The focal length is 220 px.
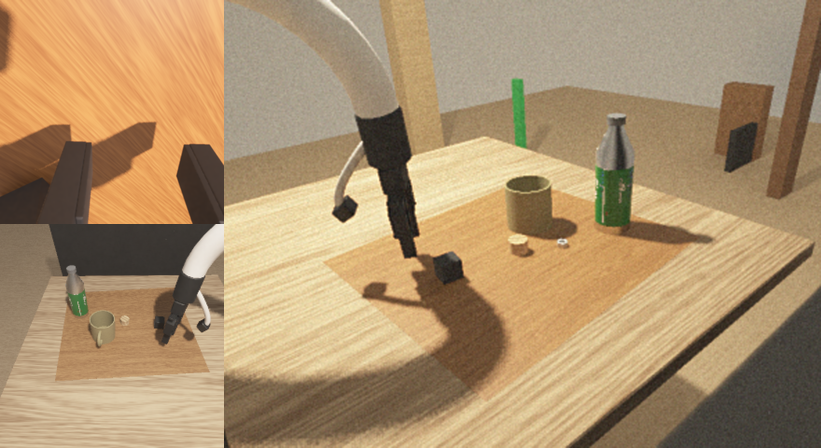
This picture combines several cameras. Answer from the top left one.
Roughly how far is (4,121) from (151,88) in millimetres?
82

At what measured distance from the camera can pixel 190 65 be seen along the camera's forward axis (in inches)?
4.57

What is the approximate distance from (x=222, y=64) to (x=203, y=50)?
1.6 centimetres

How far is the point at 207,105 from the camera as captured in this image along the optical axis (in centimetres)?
13.2

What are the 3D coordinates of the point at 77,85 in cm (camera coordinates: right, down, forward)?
(-1.8, -1.3, 11.2)

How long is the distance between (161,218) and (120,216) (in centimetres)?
3.7

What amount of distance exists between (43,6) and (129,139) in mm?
86

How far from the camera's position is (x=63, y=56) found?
4.05 inches

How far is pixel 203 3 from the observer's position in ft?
0.331

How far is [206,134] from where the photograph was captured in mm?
144

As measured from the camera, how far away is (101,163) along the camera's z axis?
143mm

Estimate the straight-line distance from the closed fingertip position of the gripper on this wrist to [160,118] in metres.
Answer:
0.037

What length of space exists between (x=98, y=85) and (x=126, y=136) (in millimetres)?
39

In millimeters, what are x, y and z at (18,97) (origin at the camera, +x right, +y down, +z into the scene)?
(-48, -8, 110)

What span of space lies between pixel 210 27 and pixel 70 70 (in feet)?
0.231

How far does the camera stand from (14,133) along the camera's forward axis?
121 mm

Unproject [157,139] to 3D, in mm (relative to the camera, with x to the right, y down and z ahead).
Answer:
(29, 17, 139)

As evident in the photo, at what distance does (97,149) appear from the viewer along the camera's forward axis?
0.446 feet

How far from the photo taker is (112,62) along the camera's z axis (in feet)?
0.355
